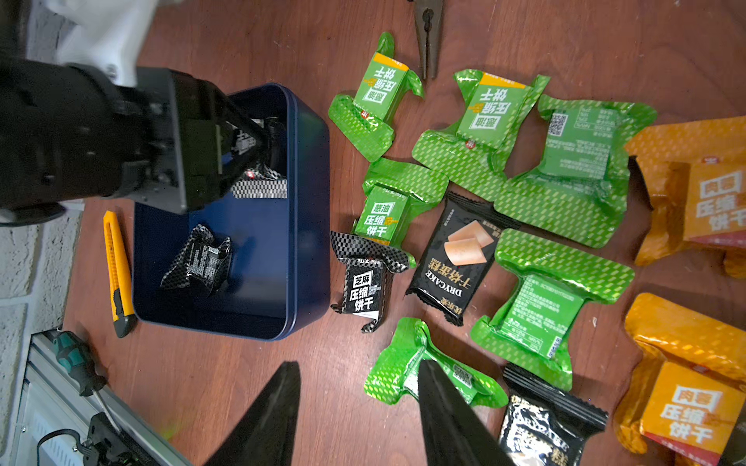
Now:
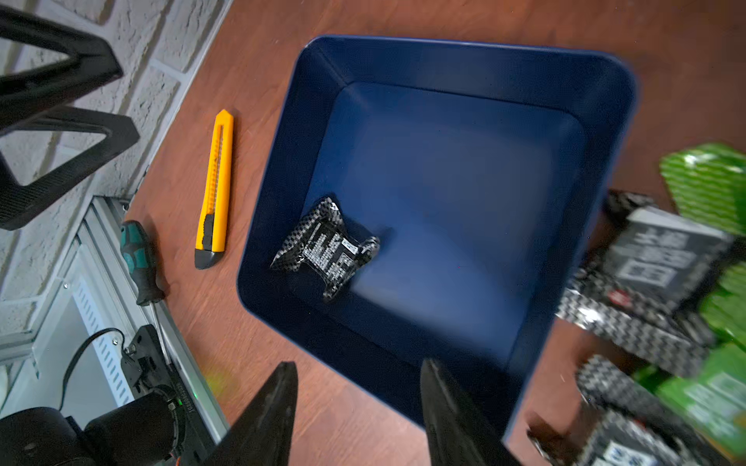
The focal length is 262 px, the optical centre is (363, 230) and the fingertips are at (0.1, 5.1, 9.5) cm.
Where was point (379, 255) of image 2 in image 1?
[246, 251]
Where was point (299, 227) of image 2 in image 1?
[179, 252]
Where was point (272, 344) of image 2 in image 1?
[188, 361]
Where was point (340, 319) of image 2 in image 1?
[217, 306]
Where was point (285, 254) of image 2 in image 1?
[171, 274]
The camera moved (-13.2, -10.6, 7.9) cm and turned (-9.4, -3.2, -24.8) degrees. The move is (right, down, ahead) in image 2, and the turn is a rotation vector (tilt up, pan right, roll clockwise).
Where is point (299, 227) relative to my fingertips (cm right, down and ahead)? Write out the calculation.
Same point in image 1: (179, 252)
Lens distortion: small
Without the rotation = (179, 252) rotated by (9.4, 3.2, 24.8) degrees = (212, 135)
Shift in y = 135 − 227 = -92 px
Pixels from centre = 135 − 230 = -95 px
Depth = (focal length × move down − pixels from centre × move ahead) / shift = (262 × (-10.6) − (-95) × 7.9) / (-92) = (-2777.2 − (-750.5)) / (-92) = -2026.7 / (-92) = 22.0 cm
Right of the camera = (x − centre x) × depth / focal length = (299 − 363) × 22.0 / 262 = -5.4 cm
Down from the camera = (y − centre y) × depth / focal length = (227 − 230) × 22.0 / 262 = -0.3 cm
From the fingertips = (right, down, depth) − fingertips = (-5.4, -0.3, 22.0) − (0.1, 5.1, 9.5) = (-5.5, -5.4, 12.5) cm
Would the fingertips close on that exact spot? no
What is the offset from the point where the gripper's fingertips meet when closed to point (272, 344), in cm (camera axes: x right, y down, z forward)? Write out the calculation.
Same point in image 1: (188, 361)
Lens distortion: small
Without the rotation = (188, 361) rotated by (9.4, 3.2, 24.8) degrees = (188, 235)
Shift in y = 235 − 344 = -109 px
Pixels from centre = 235 − 230 = 5 px
Depth = (focal length × move down − pixels from centre × move ahead) / shift = (262 × (-10.6) − 5 × 7.9) / (-109) = (-2777.2 − 39.5) / (-109) = -2816.7 / (-109) = 25.8 cm
Right of the camera ≈ -9.0 cm
Down from the camera ≈ 10.5 cm
From the fingertips = (right, down, depth) − fingertips = (-9.0, 10.5, 25.8) − (0.1, 5.1, 9.5) = (-9.1, 5.4, 16.3) cm
Would the fingertips close on that exact spot? no
